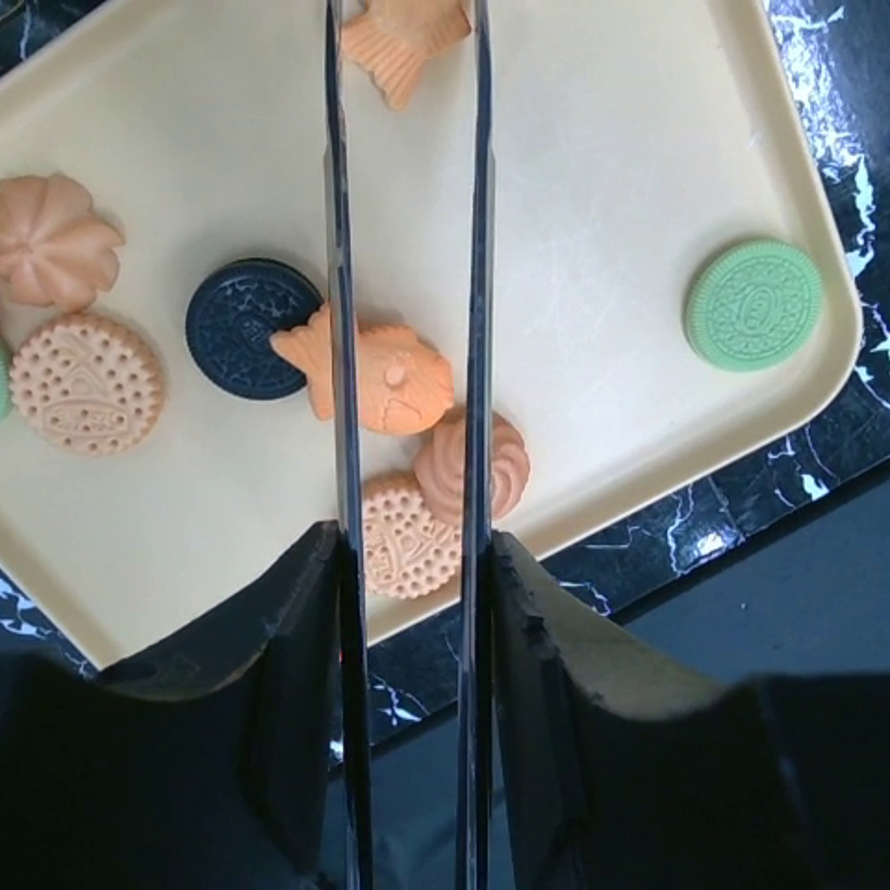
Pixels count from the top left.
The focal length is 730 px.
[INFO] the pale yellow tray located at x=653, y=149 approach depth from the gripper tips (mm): 139
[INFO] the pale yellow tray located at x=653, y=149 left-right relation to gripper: right
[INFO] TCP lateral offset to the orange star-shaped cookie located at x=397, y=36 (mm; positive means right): -8
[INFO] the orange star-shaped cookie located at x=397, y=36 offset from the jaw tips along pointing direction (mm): 143
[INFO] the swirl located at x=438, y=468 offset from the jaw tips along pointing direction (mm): 74
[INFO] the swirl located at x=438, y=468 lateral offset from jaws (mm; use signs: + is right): 5
